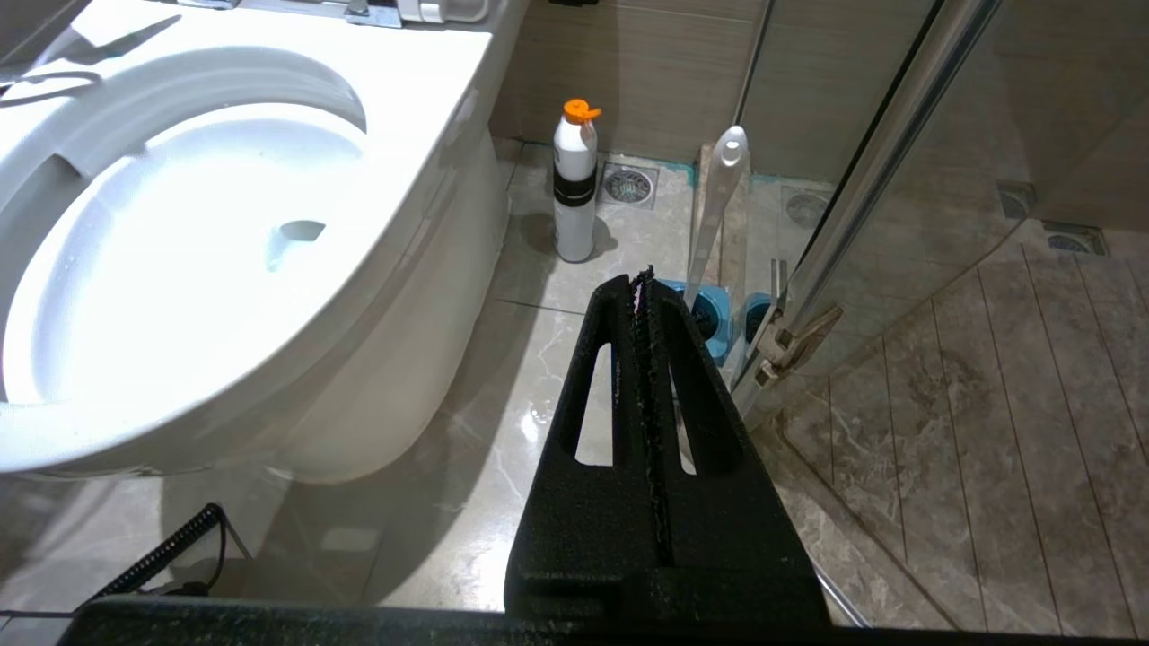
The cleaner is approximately 6 centimetres in width.
